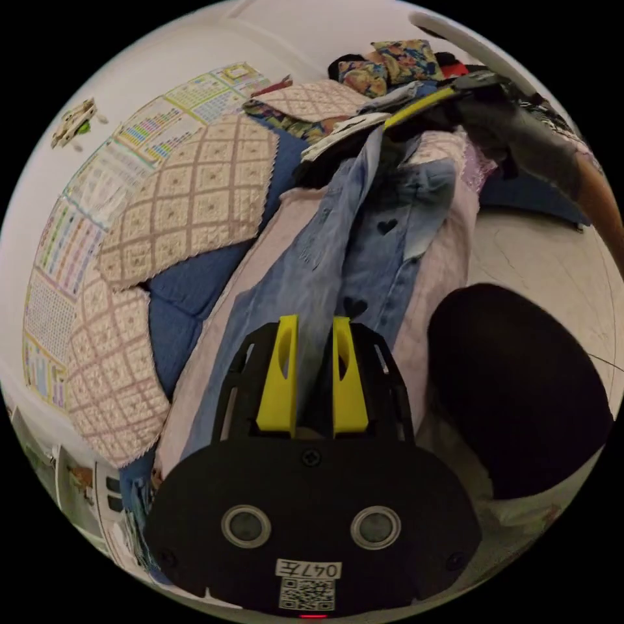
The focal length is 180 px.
Prompt: How far do you reckon the blue jeans at pixel column 306, row 259 is from point column 163, row 213 (centimeters)? Digits only.
Response: 68.8

Prompt: Which is nearest the camera out of point column 257, row 261 and the blue jeans at pixel column 306, row 259?
Response: blue jeans at pixel column 306, row 259

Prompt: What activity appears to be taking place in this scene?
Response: Handling or folding clothing.

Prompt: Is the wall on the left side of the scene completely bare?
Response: No, printed charts are displayed along it.

Prompt: How much distance separates the camera from point column 257, row 272 (centimeters)? Digits only.
Response: 55.8

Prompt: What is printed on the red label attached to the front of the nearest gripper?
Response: The label is white, not red.

Prompt: Can you measure point column 433, row 251 to point column 221, row 345 (centimeters)? Digits only.
Response: 50.7

